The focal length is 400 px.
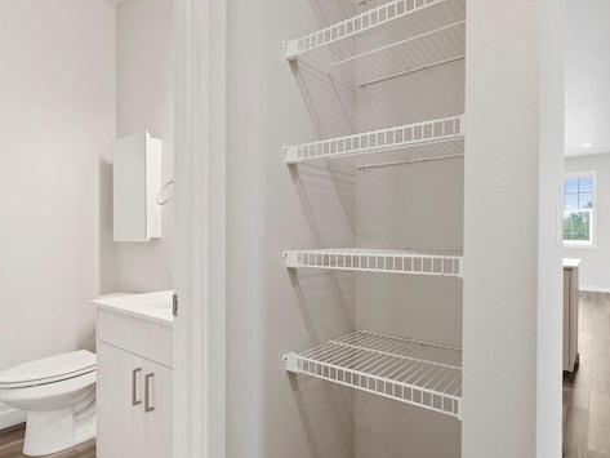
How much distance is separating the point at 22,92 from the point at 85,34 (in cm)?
61

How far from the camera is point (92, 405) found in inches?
92.5

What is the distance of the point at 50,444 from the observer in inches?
83.4

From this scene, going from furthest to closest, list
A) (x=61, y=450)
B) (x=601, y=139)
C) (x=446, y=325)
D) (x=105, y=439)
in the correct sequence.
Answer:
(x=601, y=139), (x=61, y=450), (x=105, y=439), (x=446, y=325)

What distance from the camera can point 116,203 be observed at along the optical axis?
2693mm

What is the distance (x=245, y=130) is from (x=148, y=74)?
1796 millimetres

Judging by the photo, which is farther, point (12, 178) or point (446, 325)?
point (12, 178)

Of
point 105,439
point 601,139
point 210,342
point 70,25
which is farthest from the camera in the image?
point 601,139

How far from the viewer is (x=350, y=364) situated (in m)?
1.30

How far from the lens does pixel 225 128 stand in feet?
4.00

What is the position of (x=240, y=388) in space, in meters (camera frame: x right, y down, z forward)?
(-0.20, 0.50, 1.24)

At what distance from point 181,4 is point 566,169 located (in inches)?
334

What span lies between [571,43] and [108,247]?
4.03m

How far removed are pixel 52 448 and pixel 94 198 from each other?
5.09 feet

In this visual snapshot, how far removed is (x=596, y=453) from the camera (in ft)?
6.75

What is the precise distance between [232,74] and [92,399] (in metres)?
2.10

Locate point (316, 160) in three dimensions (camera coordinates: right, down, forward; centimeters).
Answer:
(4, -25, 148)

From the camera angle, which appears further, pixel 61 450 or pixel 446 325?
pixel 61 450

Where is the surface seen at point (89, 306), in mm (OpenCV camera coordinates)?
(-1486, 538, 2818)

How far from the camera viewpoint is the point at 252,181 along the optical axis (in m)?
1.27

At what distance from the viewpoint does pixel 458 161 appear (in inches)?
54.2

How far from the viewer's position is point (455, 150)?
4.43 feet

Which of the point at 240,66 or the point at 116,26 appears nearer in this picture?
the point at 240,66
